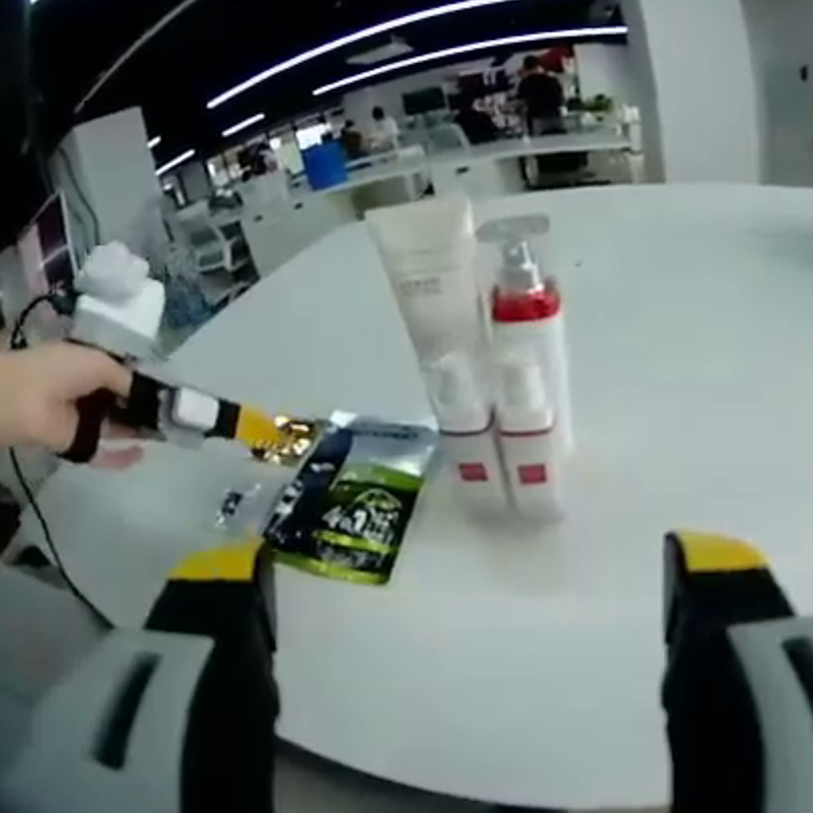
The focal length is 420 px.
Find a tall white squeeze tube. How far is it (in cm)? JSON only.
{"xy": [423, 238], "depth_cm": 21.8}
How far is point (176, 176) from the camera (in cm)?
440.7
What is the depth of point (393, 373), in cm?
43.3
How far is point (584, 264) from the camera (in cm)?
58.3
